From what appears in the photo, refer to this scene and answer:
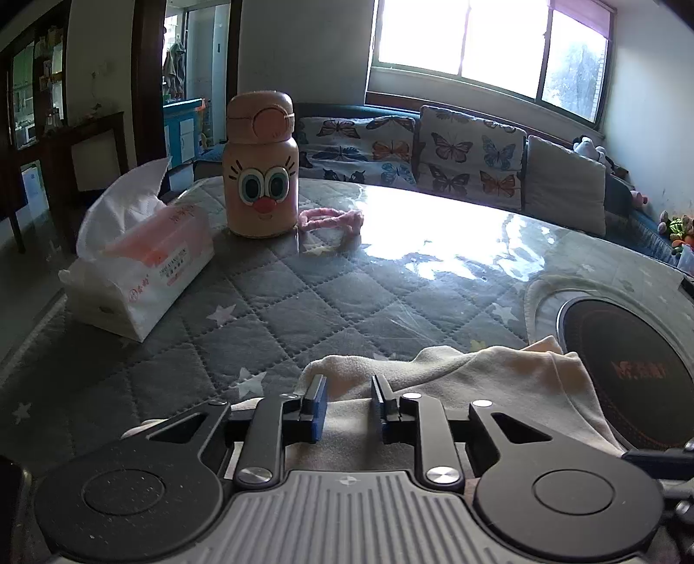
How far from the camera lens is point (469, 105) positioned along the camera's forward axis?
6.562 ft

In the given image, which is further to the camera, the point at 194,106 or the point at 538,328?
the point at 194,106

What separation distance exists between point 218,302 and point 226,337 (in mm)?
41

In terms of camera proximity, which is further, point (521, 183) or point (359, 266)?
point (521, 183)

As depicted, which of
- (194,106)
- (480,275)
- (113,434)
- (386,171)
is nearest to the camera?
(113,434)

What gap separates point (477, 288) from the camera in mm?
298

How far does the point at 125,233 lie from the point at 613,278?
1.946 feet

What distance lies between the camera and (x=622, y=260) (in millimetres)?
432

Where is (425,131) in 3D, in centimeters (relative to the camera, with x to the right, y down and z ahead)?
(39.6, -91.5, 150.1)

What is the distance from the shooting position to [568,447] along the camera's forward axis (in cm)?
6.0

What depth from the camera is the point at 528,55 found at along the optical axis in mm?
1738

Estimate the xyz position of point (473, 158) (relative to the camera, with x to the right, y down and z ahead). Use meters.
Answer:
(0.648, -0.773, 1.496)

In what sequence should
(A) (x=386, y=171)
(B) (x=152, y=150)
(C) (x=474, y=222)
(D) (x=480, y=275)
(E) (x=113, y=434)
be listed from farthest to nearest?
(B) (x=152, y=150), (A) (x=386, y=171), (C) (x=474, y=222), (D) (x=480, y=275), (E) (x=113, y=434)

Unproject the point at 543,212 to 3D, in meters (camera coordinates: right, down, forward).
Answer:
(1.095, -0.528, 1.552)

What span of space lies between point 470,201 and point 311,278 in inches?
60.08

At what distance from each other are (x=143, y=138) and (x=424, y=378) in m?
2.55

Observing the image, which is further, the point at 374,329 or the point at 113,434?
the point at 374,329

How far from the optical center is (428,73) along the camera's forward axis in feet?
6.54

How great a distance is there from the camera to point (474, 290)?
29.5 centimetres

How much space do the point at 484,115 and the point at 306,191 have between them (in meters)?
2.18

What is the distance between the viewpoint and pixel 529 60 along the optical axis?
1767 mm

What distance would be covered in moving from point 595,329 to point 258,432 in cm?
34.2

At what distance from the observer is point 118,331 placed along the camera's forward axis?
199 mm
